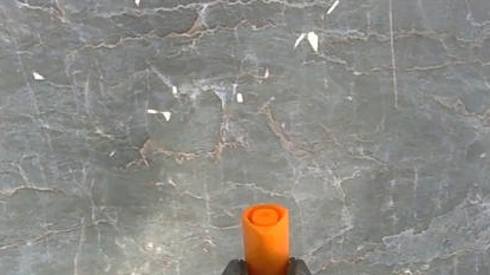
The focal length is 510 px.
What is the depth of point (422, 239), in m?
0.272
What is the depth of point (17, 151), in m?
0.178
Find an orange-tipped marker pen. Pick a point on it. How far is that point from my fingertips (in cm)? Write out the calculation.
Where the fingertips would meet: at (268, 273), depth ≈ 14.9 cm
Orange-tipped marker pen: at (265, 216), depth ≈ 13.1 cm
Ahead = object depth - fingertip depth = 13.1 - 14.9 = -1.8 cm
Right of the fingertips ≈ -0.1 cm
Down from the fingertips ≈ -1.7 cm
Total distance = √(ahead² + right² + down²) = √((-1.8)² + (-0.1)² + (-1.7)²) = 2.5 cm
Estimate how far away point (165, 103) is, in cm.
19.8
